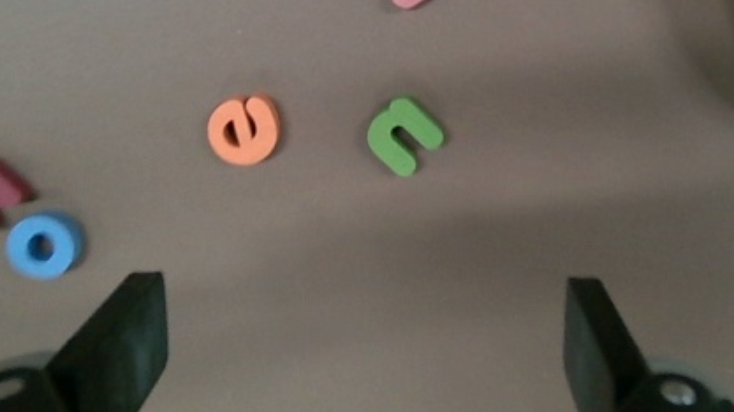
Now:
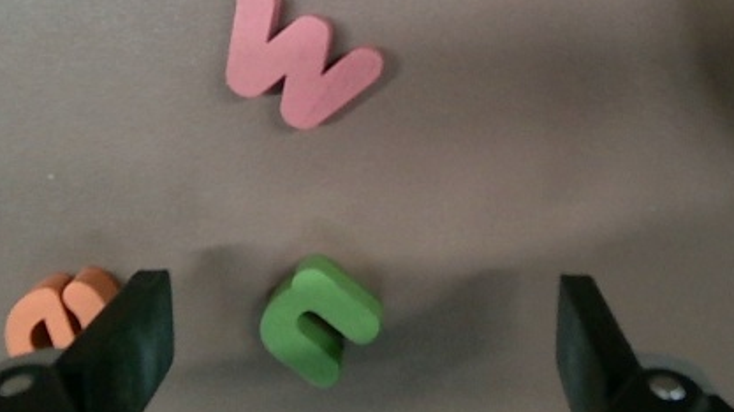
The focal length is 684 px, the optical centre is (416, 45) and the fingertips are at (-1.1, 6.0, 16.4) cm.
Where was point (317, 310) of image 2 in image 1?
[404, 125]
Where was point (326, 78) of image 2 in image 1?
out of view
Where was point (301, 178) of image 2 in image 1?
[399, 42]
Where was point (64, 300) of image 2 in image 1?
[246, 108]
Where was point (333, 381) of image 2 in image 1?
[411, 172]
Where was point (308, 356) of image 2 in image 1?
[396, 155]
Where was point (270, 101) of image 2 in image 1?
out of view
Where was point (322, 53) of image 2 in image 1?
out of view
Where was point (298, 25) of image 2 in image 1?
out of view
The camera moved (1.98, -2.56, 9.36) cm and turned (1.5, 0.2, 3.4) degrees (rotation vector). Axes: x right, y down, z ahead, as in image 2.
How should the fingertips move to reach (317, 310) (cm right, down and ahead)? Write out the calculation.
In image 1: (404, 125)
Lens distortion: small
With the camera's turn undone = (404, 125) rotated by (-1.5, -0.2, -3.4) degrees = (407, 144)
Shift in y = 144 - 310 = -166 px
Pixels from centre = 144 - 45 = 99 px
Depth = (focal length · move down - pixels from centre · move ahead) / shift = (684 · (-2.56) - 99 · 9.36) / (-166) = (-1751.04 - 926.64) / (-166) = -2677.68 / (-166) = 16.1 cm
Right of the camera = (x - centre x) · depth / focal length = (317 - 416) · 16.1 / 684 = -2.3 cm
Down from the camera = (y - centre y) · depth / focal length = (310 - 45) · 16.1 / 684 = 6.2 cm
From the fingertips = (right, down, depth) - fingertips = (-2.3, 6.2, 16.1) - (-1.1, 6.0, 16.4) = (-1.2, 0.2, -0.3) cm
Would the fingertips close on that exact spot? yes
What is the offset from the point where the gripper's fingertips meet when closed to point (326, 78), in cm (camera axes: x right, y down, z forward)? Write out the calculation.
In image 1: out of view, so can't triangulate
Depth ≈ 15.4 cm
Right of the camera = (x - centre x) · depth / focal length = (326 - 416) · 15.4 / 684 = -2.0 cm
Down from the camera = (y - centre y) · depth / focal length = (78 - 45) · 15.4 / 684 = 0.7 cm
From the fingertips = (right, down, depth) - fingertips = (-2.0, 0.7, 15.4) - (-1.1, 6.0, 16.4) = (-0.9, -5.3, -1.0) cm
Would the fingertips close on that exact spot? no
